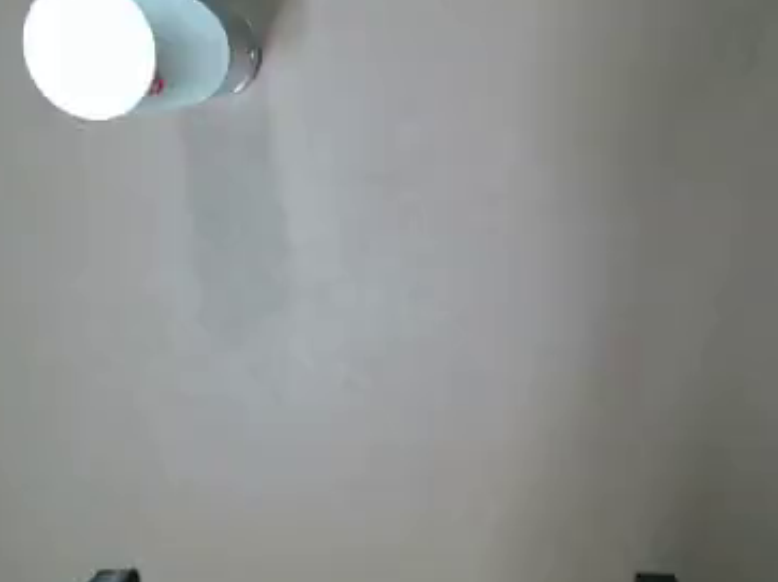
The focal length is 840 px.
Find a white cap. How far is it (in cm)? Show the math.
Location: (87, 35)
Opposite edges: (24, 48), (155, 48)
Apparent size = 155 − 24 = 131 px
Real size ≈ 5.9 cm
Depth = focal length × real size / apparent size = 840 × 5.9 / 131 = 37.8 cm
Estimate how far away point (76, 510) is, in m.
0.636
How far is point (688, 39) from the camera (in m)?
0.514
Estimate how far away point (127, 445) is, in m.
0.617
